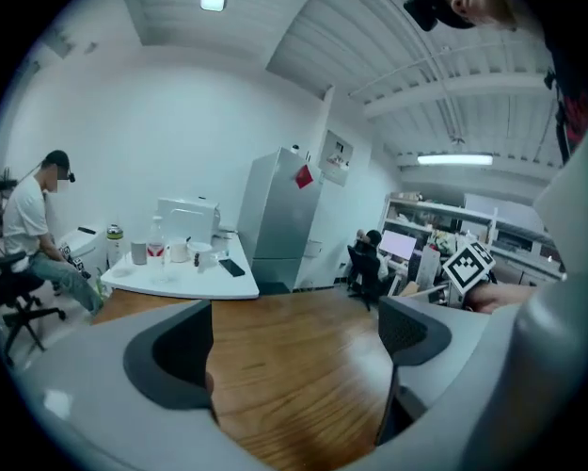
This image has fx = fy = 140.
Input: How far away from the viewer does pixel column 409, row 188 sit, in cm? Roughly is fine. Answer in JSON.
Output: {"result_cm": 278}
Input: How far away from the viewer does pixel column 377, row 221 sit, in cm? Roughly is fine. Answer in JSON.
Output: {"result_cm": 250}
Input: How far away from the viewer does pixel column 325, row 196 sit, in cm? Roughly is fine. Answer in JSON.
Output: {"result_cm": 168}
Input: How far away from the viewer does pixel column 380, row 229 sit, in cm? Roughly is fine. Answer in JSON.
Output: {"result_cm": 255}
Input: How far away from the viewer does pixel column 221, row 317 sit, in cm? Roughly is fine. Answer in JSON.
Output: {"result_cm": 37}
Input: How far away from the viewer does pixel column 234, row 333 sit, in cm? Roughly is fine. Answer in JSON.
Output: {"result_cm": 34}
